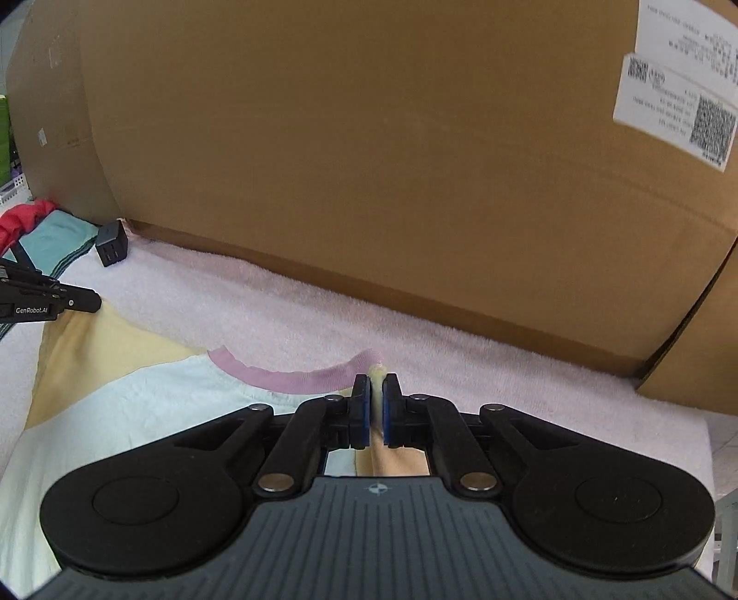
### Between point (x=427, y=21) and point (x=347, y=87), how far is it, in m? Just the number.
0.069

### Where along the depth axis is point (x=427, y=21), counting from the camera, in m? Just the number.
0.141

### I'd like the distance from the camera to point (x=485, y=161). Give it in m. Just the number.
0.188

